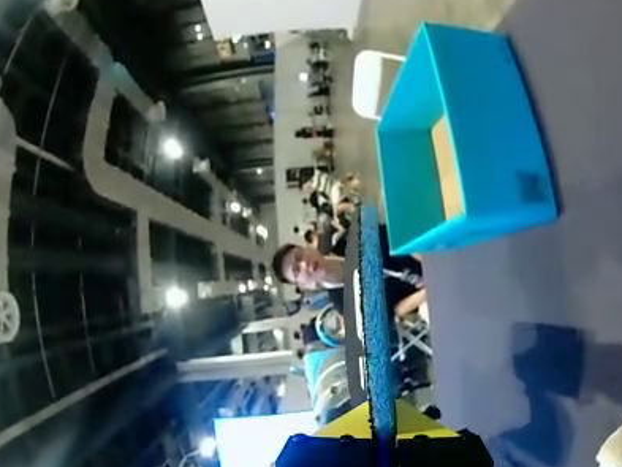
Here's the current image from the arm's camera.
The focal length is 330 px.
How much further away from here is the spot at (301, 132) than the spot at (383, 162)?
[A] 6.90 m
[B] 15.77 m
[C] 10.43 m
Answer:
[A]
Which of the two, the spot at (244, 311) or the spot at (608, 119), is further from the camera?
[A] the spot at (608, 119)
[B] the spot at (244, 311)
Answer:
[B]
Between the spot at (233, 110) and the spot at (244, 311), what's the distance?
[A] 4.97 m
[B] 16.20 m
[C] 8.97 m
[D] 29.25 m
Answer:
[A]
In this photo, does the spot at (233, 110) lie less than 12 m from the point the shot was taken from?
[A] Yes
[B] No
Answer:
[A]
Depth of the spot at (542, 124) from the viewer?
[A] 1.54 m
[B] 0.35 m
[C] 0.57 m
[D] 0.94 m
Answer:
[B]
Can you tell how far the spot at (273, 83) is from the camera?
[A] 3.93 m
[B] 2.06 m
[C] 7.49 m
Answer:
[C]
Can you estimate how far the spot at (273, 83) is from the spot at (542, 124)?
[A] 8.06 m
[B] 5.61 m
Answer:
[A]
